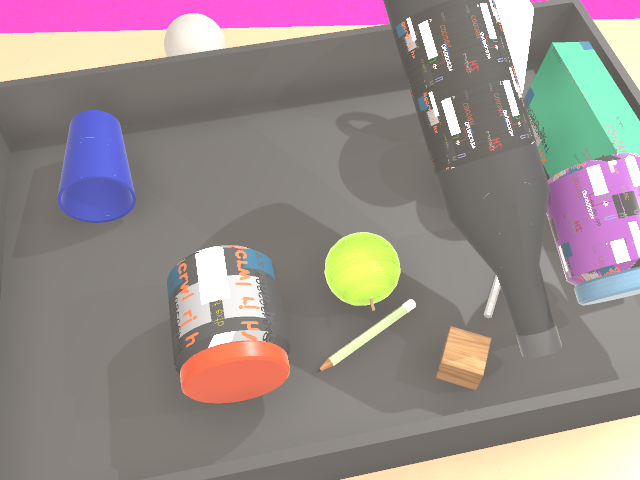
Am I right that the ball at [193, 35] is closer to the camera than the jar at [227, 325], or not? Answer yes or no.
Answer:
no
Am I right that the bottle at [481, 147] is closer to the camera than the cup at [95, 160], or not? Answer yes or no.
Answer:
yes
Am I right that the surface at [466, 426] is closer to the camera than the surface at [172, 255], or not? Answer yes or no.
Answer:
yes
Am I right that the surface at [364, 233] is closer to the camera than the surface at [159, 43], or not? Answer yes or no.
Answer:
yes
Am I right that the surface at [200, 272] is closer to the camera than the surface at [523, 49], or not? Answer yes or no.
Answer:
yes
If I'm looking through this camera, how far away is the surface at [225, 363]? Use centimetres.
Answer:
about 45.6 cm
